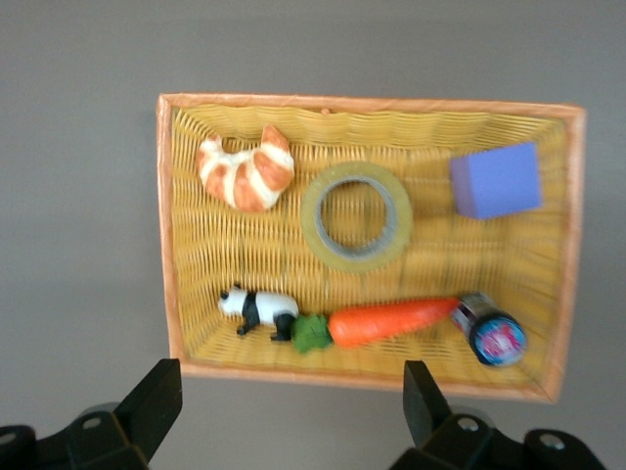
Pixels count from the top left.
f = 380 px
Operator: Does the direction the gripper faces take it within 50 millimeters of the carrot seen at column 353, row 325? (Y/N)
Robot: N.
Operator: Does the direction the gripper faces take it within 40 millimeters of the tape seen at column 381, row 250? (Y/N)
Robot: N.
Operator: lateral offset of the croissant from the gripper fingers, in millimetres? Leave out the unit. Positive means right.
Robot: -59
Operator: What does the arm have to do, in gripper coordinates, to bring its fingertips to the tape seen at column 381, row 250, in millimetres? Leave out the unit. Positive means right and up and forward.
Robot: [+76, +32, +222]
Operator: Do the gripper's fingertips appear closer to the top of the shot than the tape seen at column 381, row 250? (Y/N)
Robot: N.
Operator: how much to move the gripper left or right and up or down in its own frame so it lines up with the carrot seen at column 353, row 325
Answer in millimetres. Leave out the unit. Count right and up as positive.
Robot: [+50, -53]
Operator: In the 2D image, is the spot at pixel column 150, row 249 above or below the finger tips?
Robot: Above.
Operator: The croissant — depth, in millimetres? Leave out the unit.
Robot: 376
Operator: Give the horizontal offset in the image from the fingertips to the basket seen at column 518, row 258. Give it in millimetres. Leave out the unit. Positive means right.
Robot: +225
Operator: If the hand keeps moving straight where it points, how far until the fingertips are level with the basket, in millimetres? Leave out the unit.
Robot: 238
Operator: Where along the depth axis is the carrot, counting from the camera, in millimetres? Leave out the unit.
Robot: 411
